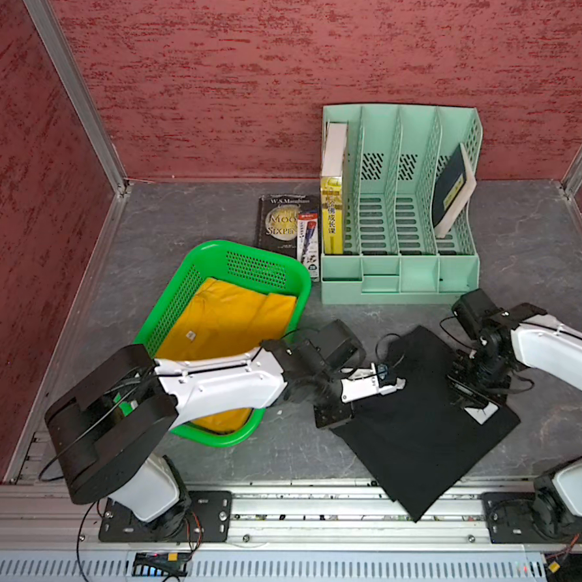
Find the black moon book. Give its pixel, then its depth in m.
(278, 213), 1.139 m
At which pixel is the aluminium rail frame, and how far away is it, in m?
(338, 551), 0.745 m
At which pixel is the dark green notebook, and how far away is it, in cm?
(455, 182), 102.8 cm
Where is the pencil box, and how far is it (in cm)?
(308, 225), 109.4 cm
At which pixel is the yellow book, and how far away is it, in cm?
(332, 175), 86.7 cm
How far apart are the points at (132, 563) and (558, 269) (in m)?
0.988
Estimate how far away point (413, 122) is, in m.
1.034
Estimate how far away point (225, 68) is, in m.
1.009
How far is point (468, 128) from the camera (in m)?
1.030
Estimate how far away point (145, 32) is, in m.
0.954
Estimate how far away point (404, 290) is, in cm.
99.1
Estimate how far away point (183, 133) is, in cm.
115.6
